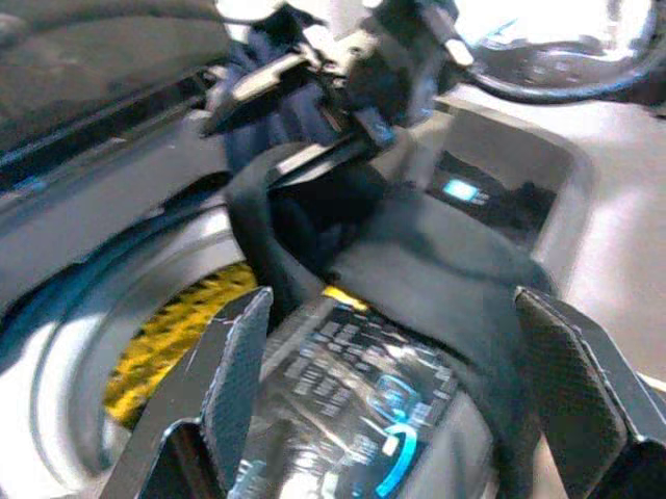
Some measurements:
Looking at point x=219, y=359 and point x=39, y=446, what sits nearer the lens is point x=219, y=359.
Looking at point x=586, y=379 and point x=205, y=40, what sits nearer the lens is point x=586, y=379.
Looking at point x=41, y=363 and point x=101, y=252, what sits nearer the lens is point x=41, y=363.
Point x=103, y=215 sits 40.4 cm from the camera.
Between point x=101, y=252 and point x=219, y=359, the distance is 42.8 cm.
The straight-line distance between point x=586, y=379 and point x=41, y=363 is 42.9 cm.
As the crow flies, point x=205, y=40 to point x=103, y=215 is 22.1 cm.
